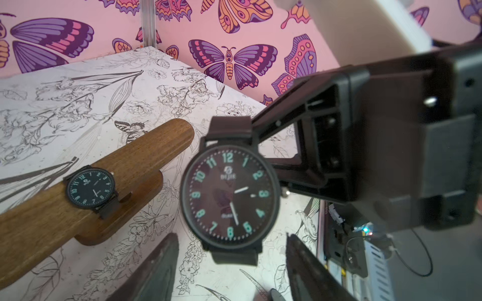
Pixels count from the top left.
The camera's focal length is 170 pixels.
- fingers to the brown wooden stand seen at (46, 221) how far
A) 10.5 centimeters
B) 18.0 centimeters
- B
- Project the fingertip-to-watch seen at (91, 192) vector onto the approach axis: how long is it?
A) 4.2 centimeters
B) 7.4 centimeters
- B
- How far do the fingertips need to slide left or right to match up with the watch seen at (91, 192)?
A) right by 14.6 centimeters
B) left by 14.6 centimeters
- B
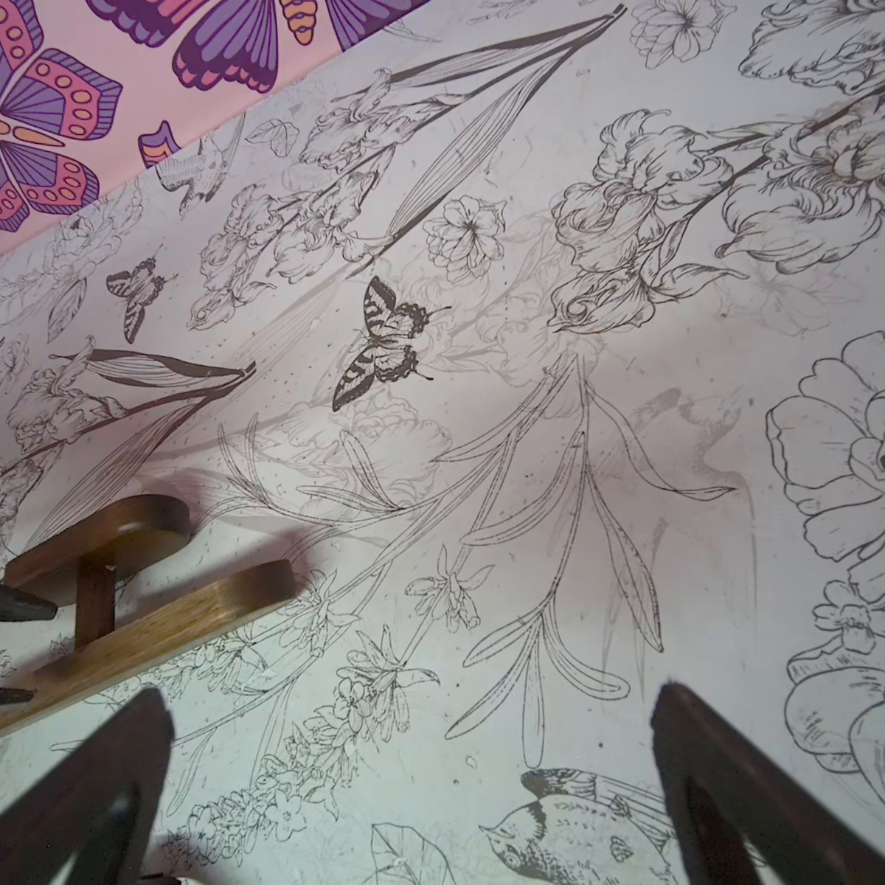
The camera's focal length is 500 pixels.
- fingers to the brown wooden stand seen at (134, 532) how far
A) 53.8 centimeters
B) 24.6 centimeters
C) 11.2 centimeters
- B
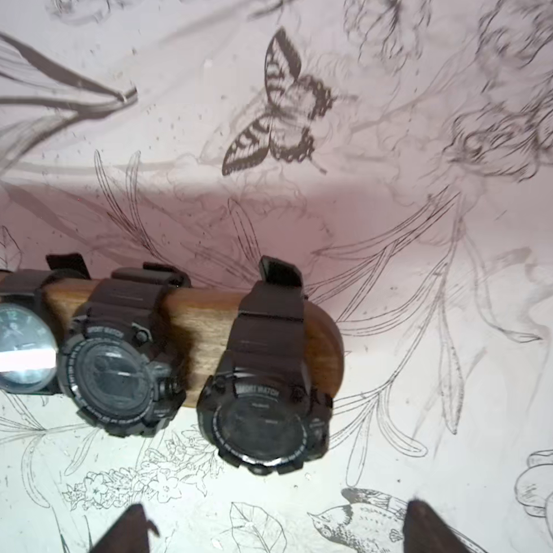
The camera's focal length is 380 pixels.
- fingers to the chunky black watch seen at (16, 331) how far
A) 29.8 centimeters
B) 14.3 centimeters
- B
